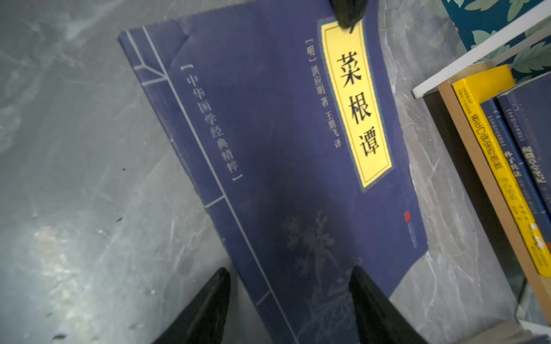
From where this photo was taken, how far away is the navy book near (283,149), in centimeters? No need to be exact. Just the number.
10
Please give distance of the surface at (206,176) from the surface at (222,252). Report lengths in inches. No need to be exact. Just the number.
2
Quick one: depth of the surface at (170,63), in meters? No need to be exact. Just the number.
0.08
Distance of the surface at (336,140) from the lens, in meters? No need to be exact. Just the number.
0.12
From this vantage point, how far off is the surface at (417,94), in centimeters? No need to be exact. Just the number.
23
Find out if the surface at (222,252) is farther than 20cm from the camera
no
